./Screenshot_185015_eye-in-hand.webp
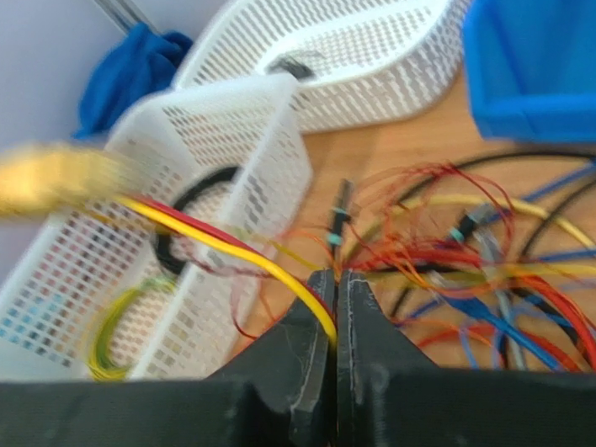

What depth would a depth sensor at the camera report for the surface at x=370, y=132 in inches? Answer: 21.7
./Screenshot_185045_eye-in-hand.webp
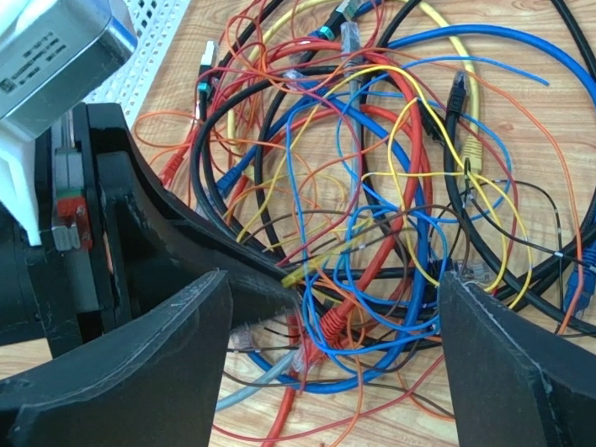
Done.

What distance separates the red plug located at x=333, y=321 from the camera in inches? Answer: 12.2
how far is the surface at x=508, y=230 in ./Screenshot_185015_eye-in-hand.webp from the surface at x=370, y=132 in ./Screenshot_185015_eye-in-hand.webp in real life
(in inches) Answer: 8.1
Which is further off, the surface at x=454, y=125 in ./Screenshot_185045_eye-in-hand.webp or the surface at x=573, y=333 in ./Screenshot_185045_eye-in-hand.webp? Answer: surface at x=454, y=125 in ./Screenshot_185045_eye-in-hand.webp
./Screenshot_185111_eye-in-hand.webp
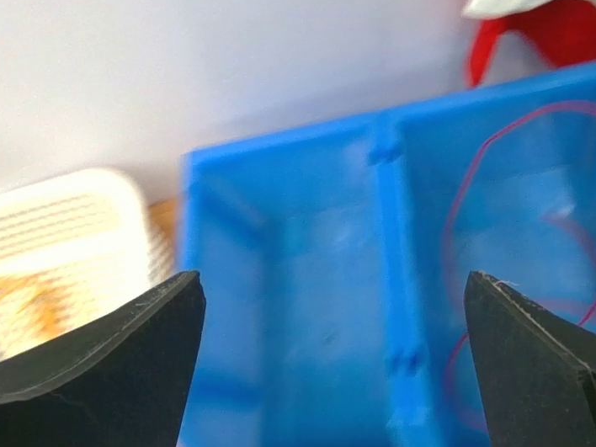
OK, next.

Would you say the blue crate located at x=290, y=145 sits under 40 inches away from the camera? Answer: yep
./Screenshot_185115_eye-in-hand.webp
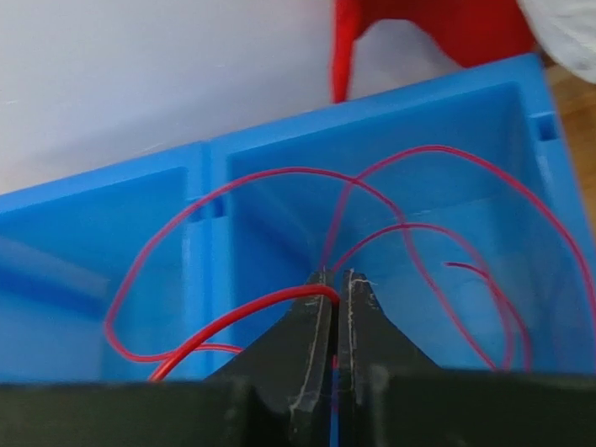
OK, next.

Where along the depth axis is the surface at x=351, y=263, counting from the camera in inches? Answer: 13.1
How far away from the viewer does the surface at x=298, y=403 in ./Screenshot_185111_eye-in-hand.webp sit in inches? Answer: 16.6
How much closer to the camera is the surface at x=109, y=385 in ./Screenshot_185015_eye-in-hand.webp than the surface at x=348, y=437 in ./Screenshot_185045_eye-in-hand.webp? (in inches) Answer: 11.0
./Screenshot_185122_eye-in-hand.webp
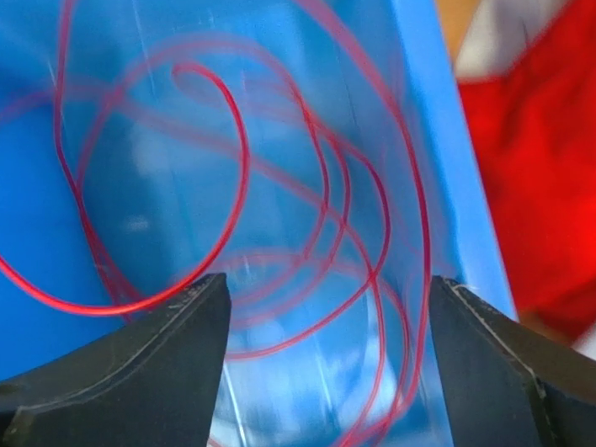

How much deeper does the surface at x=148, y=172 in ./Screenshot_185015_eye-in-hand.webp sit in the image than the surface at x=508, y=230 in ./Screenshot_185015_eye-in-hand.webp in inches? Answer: 10.2
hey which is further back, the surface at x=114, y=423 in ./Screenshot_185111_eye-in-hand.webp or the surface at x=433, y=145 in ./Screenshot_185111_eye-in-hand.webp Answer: surface at x=433, y=145 in ./Screenshot_185111_eye-in-hand.webp
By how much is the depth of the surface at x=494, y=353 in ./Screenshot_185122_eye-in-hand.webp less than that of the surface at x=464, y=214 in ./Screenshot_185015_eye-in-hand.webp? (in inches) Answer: 12.9
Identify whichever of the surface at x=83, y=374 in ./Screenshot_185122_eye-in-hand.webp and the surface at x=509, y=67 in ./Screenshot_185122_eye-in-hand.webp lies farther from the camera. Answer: surface at x=509, y=67 in ./Screenshot_185122_eye-in-hand.webp
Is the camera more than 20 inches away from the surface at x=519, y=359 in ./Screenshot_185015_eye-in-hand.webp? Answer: nope
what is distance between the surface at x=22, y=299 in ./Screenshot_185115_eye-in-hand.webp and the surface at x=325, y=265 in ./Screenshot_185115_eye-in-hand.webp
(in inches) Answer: 6.9
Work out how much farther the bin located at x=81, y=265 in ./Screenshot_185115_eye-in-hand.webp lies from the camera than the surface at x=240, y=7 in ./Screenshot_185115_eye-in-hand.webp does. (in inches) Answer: 3.2
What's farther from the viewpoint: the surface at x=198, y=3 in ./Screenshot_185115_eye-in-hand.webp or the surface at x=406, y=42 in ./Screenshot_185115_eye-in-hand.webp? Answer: surface at x=406, y=42 in ./Screenshot_185115_eye-in-hand.webp
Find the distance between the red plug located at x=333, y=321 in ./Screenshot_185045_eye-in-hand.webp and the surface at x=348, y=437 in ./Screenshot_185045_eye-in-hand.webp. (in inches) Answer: 2.7
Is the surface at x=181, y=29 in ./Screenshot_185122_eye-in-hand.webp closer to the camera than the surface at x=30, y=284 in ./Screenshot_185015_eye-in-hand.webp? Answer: yep
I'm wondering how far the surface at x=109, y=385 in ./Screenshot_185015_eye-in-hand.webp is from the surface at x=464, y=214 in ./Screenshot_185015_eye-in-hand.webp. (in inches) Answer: 16.1
